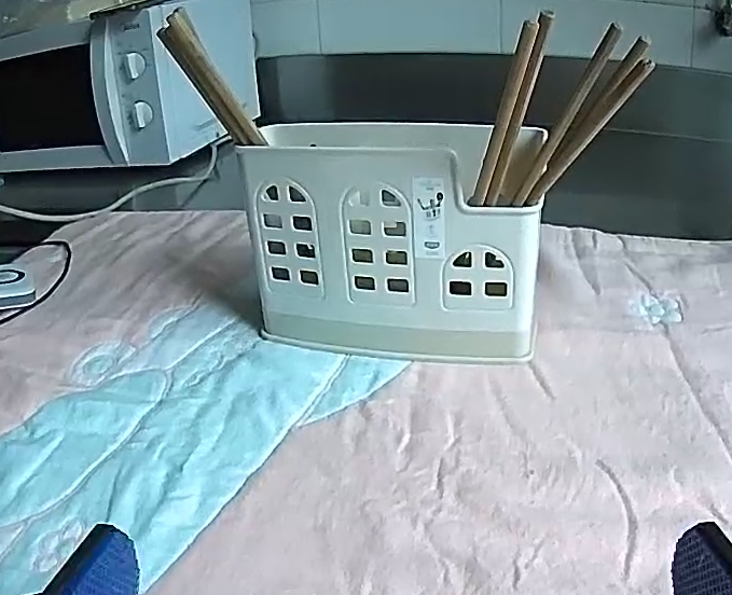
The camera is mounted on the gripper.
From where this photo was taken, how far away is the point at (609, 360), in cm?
42.1 centimetres
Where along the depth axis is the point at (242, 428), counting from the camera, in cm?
38.8 centimetres
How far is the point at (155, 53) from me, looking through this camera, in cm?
86.9 centimetres
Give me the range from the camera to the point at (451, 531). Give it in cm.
30.5 centimetres
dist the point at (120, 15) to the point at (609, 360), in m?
0.811 metres
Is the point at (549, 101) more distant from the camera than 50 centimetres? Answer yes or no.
Yes
